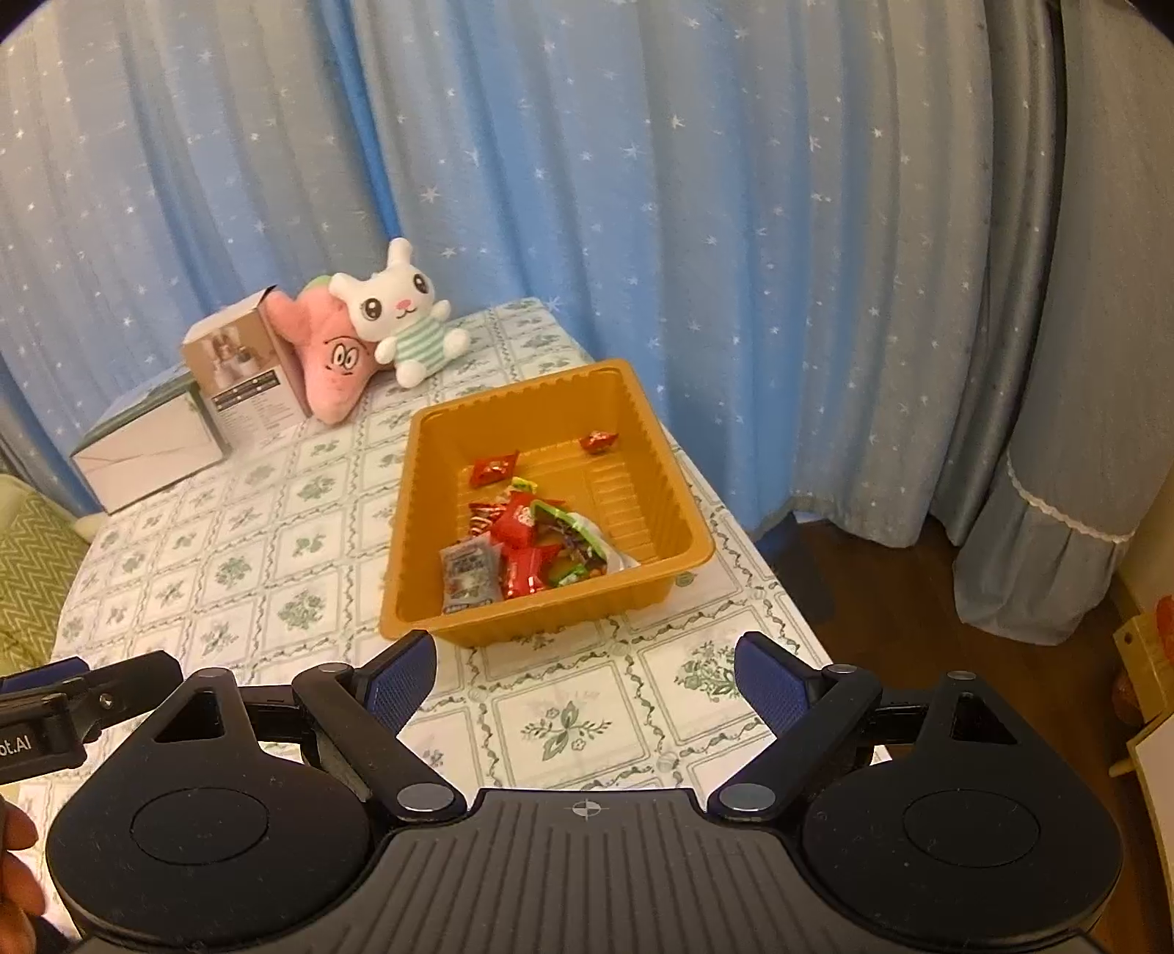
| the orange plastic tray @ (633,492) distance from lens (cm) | 47.0 |
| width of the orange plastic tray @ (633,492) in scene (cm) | 21.2 |
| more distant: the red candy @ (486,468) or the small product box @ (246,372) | small product box |
